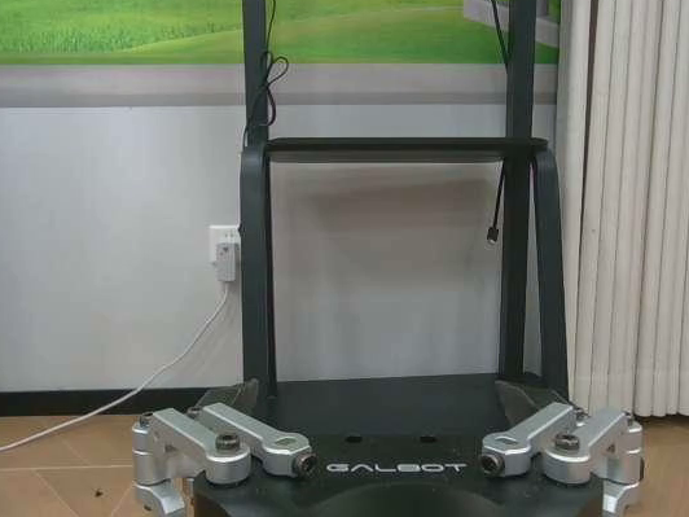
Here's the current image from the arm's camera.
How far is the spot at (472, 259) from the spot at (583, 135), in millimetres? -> 347 millimetres
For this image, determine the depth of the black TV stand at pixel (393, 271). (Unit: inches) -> 45.7 inches
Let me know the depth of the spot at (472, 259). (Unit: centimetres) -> 116.3 centimetres
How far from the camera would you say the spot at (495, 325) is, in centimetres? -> 118.2 centimetres
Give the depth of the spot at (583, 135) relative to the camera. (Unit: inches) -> 39.4 inches
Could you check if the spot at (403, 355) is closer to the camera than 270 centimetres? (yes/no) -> Yes
